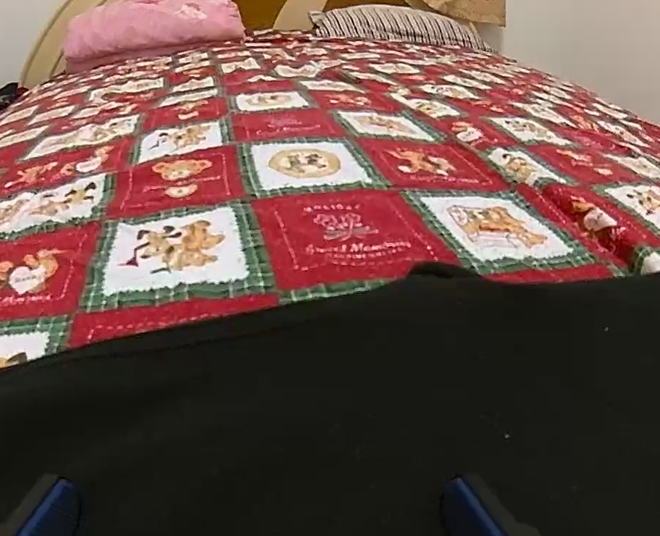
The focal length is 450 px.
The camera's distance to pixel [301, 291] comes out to eighteen centimetres.
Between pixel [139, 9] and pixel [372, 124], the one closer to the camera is pixel [372, 124].
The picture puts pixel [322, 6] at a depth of one hundred forty centimetres.
